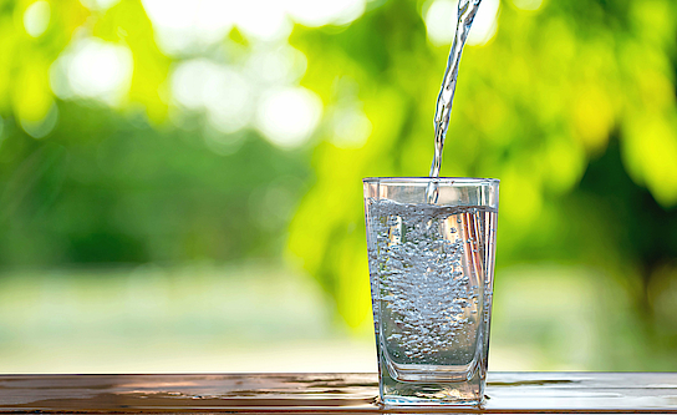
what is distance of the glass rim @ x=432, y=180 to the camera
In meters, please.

About 0.569m.

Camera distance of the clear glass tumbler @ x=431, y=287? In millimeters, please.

About 571mm.

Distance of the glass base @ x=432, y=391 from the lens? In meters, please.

About 0.572m.

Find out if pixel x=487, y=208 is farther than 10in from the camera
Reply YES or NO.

YES.

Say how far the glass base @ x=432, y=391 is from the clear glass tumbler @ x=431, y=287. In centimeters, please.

About 5.8cm.

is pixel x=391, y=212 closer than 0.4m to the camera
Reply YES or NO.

NO.

